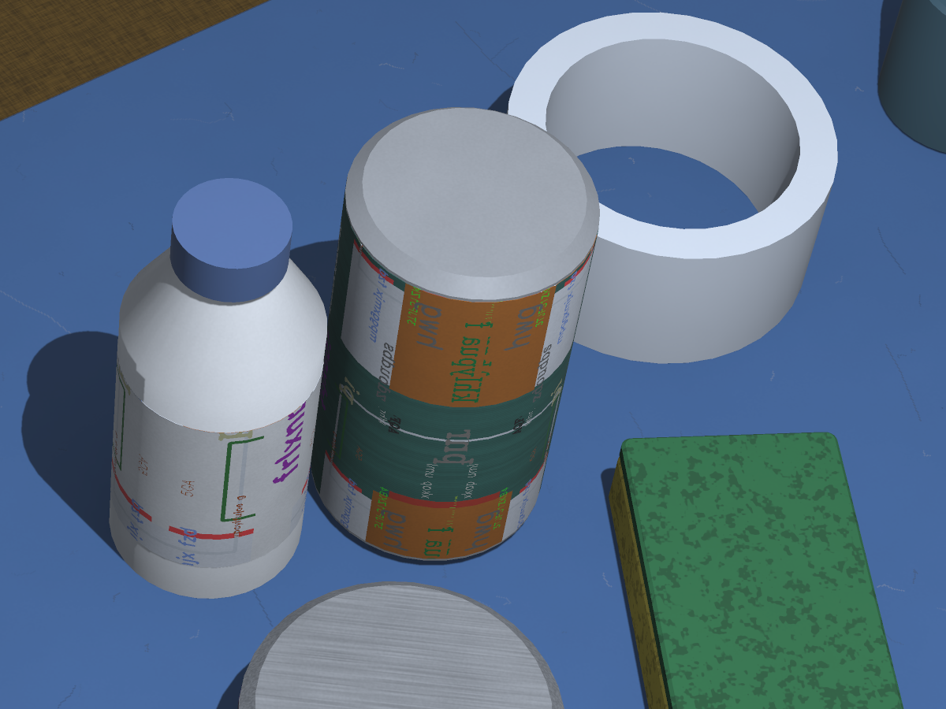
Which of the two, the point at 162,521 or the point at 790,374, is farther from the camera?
the point at 790,374

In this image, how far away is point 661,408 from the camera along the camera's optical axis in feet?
3.10

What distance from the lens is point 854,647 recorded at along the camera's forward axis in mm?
867

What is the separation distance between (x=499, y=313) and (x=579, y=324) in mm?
139

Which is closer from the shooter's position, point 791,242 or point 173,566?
point 173,566

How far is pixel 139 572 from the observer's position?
0.89 metres

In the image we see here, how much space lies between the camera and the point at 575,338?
0.96m

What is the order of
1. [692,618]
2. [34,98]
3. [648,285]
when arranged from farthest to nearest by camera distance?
[34,98] → [648,285] → [692,618]

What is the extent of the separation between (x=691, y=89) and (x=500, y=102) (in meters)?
0.06

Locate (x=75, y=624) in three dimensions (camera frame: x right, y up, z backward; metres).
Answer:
(-0.108, -0.073, -0.874)

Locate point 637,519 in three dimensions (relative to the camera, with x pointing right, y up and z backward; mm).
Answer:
(45, -45, -886)

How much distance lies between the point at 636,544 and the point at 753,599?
37 millimetres

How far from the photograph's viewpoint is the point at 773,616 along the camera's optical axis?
870mm

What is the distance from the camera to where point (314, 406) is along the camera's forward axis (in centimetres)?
84.8

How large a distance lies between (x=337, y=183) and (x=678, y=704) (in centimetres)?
22.1

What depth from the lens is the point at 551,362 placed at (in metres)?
0.85

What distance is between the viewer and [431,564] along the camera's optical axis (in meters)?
0.90
